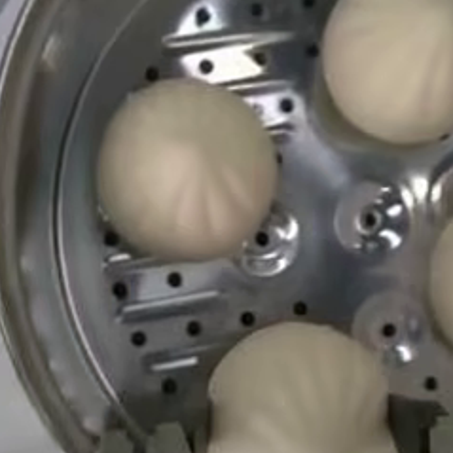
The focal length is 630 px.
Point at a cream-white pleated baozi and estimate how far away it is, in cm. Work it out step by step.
Location: (188, 165)
Edge pixels: (158, 257), (215, 86)
Size in pixels = sqrt((215 - 158)**2 + (257 - 86)**2) = 180 px
Physical size ~ 7.0 cm
Distance = focal length * physical size / size in pixels = 630 * 7.0 / 180 = 24.5 cm
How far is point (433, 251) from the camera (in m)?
0.283
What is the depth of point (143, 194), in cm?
23.3
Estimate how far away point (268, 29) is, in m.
0.280
